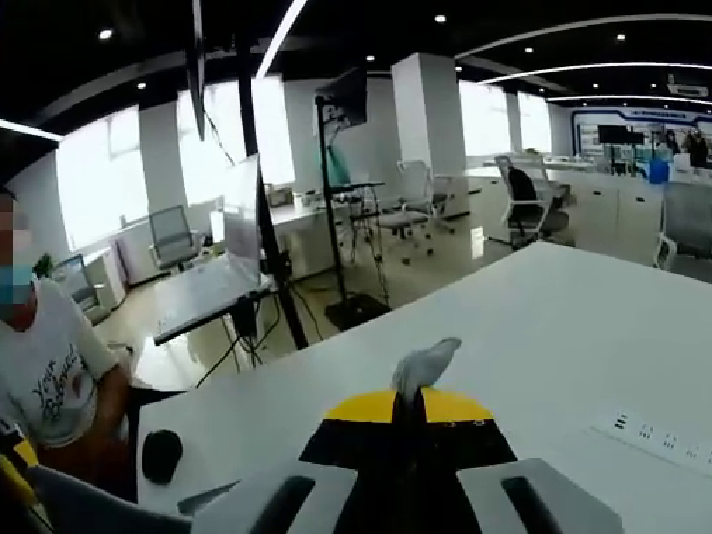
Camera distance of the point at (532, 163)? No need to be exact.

Somewhere near 2.2 metres.

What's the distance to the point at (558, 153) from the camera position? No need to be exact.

I'd say 4.8 metres.

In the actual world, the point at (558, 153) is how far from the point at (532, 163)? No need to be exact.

Around 3.9 metres, point to point.

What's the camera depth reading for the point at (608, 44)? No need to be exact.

It's 2.1 metres away.

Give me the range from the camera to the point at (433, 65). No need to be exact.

I'd say 3.6 metres.

